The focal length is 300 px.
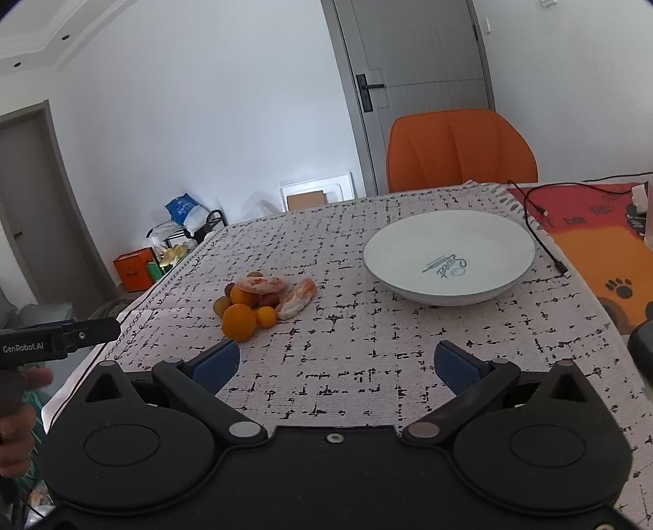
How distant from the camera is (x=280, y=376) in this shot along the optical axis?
26.9 centimetres

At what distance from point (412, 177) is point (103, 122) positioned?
2.459 meters

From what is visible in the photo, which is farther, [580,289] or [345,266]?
[345,266]

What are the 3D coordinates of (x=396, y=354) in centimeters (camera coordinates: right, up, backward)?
(5.5, -7.6, -26.3)

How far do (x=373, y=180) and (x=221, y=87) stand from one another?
116.1cm

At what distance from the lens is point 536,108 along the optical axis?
100.2 centimetres

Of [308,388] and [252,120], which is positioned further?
[252,120]

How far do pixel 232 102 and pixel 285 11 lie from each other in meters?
0.686

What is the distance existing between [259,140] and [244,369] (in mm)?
1787

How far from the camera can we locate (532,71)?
0.908 metres

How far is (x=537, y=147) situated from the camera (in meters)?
1.114

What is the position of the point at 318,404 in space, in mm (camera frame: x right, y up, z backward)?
(-14, -111, -232)

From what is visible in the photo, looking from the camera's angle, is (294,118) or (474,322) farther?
(294,118)

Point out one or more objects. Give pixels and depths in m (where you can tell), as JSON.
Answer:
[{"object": "red-orange mat", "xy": [604, 240]}, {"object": "big orange", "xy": [239, 322], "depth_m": 0.314}, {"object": "black cable", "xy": [559, 265]}]

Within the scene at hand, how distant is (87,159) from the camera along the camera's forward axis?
186.9 centimetres

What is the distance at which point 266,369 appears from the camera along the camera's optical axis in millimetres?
279

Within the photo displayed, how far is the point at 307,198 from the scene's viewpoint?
6.199ft

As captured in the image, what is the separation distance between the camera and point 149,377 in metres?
0.077
